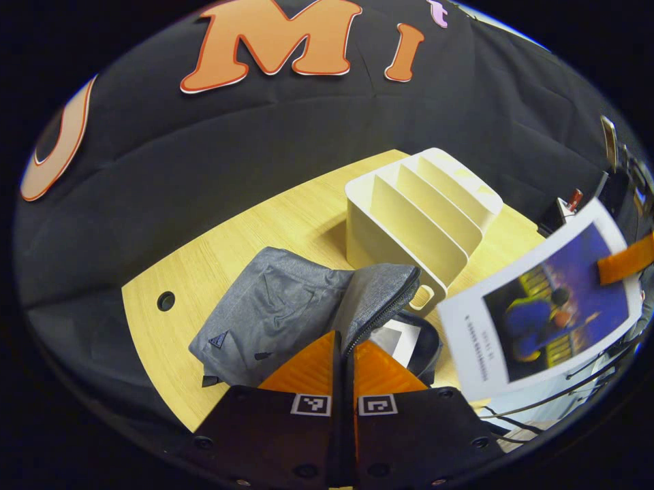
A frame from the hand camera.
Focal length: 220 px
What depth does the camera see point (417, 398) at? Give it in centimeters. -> around 5.9 cm
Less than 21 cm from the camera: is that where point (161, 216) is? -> no
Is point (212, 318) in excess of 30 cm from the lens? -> yes
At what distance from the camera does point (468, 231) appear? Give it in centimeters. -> around 38.1 cm
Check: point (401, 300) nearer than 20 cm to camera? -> yes
